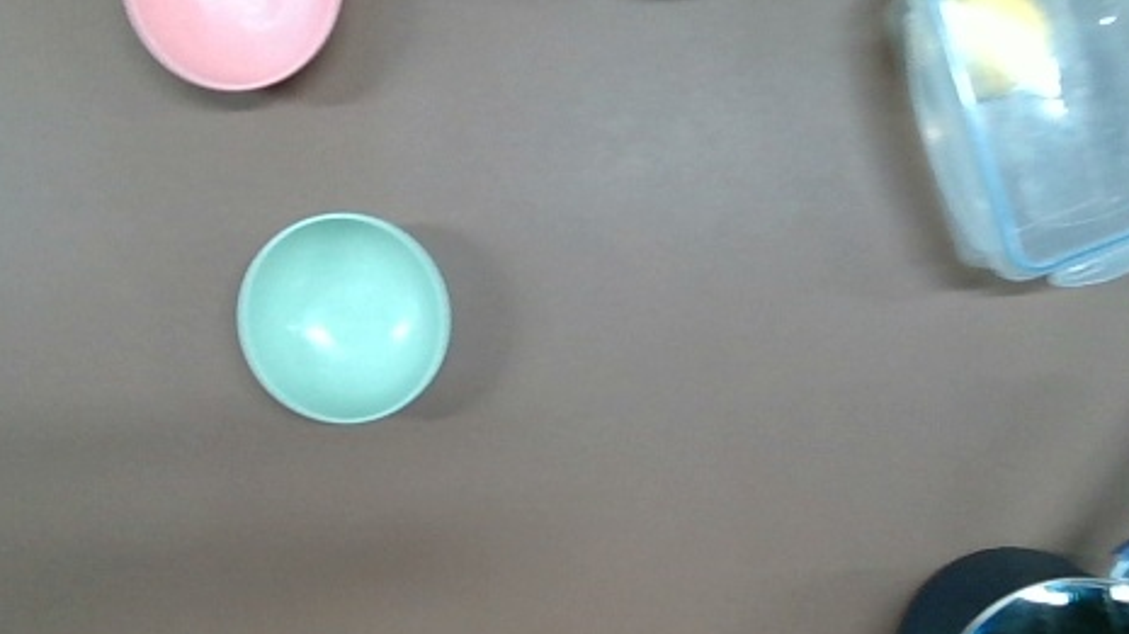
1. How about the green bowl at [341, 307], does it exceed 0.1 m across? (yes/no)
yes
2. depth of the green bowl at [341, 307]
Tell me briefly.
It's 0.654 m away.
